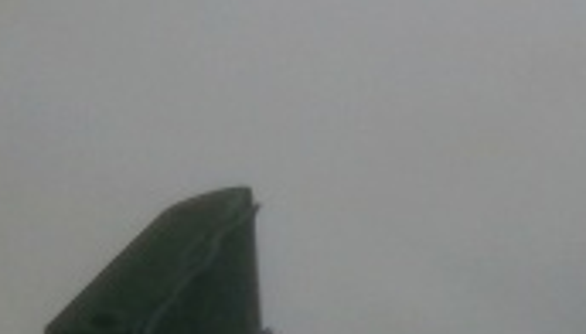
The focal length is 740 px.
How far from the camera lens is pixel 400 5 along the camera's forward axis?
31.0 centimetres

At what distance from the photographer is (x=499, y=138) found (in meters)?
0.234

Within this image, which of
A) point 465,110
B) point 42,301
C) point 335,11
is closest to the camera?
point 42,301

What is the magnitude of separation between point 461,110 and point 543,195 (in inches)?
1.96

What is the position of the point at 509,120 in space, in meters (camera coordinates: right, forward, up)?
(0.073, 0.240, 0.016)

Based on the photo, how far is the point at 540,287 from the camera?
18.7 cm

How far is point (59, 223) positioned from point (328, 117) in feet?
0.297

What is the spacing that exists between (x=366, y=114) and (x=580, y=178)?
3.07 inches

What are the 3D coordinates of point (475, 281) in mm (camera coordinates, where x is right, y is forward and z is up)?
(49, 192, -30)

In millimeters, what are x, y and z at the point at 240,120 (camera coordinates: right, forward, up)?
(-17, 266, 16)

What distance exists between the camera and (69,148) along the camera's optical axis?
27.0cm

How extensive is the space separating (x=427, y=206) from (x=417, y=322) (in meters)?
0.042

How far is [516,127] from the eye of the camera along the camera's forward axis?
0.237 metres

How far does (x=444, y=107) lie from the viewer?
25.2 centimetres

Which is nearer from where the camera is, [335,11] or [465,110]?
[465,110]

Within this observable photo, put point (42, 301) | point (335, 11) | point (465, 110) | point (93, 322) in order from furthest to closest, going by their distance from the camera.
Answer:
point (335, 11) → point (465, 110) → point (42, 301) → point (93, 322)

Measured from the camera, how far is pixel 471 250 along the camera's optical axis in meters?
0.201

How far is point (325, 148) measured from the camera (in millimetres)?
246

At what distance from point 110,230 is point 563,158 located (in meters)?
0.140

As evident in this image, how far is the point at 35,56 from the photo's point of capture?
32.2 cm

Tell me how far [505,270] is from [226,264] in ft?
0.408
